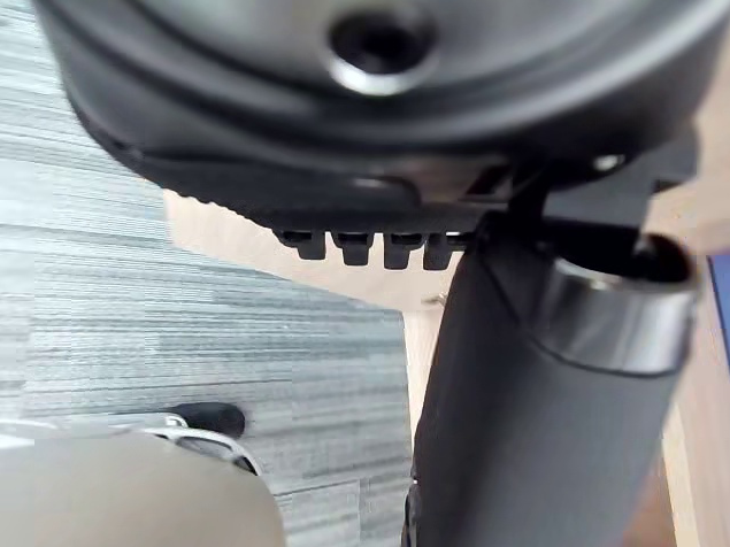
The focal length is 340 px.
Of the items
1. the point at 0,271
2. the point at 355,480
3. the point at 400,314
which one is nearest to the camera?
the point at 0,271

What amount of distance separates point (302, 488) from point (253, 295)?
1.132 ft

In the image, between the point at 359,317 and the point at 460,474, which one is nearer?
the point at 460,474

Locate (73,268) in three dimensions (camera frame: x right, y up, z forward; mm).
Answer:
(-434, 7, 527)

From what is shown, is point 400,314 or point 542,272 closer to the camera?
point 542,272

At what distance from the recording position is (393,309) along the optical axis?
2.357 ft

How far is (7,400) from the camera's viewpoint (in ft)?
1.520

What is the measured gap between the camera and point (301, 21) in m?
0.037

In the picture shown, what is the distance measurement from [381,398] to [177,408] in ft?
1.149

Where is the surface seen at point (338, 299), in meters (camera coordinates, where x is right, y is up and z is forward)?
(-0.052, -0.052, 0.677)

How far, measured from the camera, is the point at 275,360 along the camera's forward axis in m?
0.605

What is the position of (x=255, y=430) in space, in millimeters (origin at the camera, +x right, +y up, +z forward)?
(-183, -263, 568)

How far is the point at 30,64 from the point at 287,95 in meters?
0.801

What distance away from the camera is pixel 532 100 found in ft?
0.135

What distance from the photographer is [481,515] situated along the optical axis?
0.054 m

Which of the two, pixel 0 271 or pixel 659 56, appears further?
pixel 0 271

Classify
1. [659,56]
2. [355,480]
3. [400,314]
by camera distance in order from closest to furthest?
[659,56]
[355,480]
[400,314]

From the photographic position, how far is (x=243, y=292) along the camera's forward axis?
0.610m

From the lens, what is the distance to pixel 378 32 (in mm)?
39

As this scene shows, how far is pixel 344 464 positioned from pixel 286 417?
0.140 meters

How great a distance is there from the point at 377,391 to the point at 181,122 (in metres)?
0.672

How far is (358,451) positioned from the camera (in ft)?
2.053

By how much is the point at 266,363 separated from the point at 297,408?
0.319 feet
